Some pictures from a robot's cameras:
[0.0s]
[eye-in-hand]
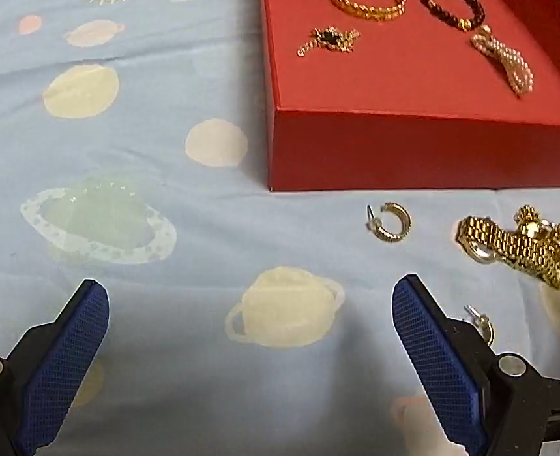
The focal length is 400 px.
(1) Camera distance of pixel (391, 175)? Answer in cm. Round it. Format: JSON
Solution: {"estimate_cm": 17}
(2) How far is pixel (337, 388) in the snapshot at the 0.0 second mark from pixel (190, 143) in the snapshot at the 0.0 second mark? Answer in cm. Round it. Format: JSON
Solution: {"estimate_cm": 13}
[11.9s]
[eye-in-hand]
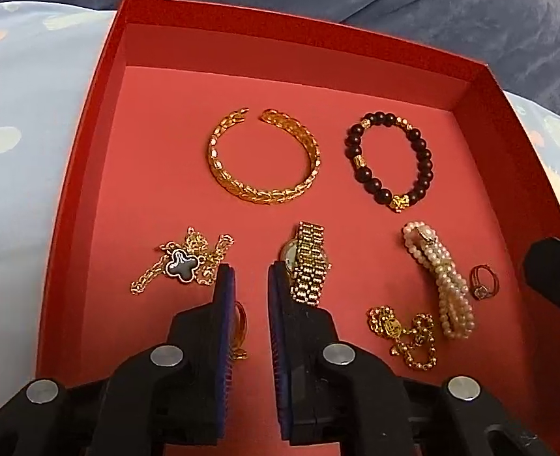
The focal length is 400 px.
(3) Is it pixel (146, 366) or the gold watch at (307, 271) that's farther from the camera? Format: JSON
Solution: {"estimate": "gold watch at (307, 271)"}
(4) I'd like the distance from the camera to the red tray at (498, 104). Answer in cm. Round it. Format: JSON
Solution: {"estimate_cm": 23}
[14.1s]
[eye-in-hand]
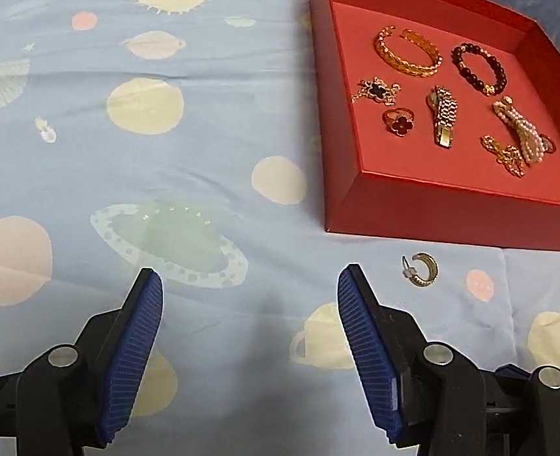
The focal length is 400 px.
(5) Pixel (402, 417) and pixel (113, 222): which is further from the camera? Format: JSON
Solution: {"estimate": "pixel (113, 222)"}
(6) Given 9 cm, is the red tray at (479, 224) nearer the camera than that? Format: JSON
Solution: {"estimate": false}
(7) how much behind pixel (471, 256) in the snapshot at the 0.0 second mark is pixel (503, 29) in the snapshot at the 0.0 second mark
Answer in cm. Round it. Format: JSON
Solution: {"estimate_cm": 10}
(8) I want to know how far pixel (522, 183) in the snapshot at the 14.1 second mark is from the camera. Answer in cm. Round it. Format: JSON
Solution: {"estimate_cm": 25}
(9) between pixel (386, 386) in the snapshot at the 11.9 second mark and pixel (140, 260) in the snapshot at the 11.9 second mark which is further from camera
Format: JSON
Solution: {"estimate": "pixel (140, 260) in the snapshot at the 11.9 second mark"}
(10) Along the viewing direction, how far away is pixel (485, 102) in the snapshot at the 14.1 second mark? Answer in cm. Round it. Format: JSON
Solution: {"estimate_cm": 29}
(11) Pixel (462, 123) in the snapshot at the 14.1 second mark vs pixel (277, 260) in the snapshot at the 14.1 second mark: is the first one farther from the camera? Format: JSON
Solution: {"estimate": true}
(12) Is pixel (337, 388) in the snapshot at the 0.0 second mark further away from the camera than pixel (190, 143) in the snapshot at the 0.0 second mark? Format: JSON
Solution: {"estimate": false}
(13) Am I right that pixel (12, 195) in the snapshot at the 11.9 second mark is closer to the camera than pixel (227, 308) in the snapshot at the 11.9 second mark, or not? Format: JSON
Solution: {"estimate": false}
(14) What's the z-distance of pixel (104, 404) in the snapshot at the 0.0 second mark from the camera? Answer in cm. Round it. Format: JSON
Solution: {"estimate_cm": 12}
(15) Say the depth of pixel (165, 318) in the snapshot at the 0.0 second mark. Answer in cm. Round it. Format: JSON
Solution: {"estimate_cm": 14}
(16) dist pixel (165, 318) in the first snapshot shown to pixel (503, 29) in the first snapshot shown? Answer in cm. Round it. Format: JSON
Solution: {"estimate_cm": 32}
